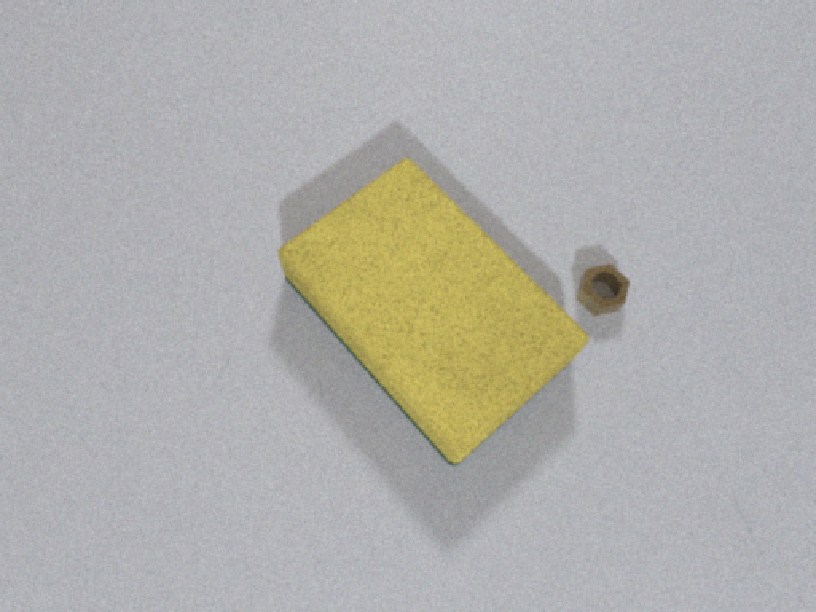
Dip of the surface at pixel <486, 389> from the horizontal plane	0 deg
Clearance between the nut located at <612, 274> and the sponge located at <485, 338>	20mm
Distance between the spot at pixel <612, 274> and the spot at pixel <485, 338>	73mm
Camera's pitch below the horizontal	68 deg
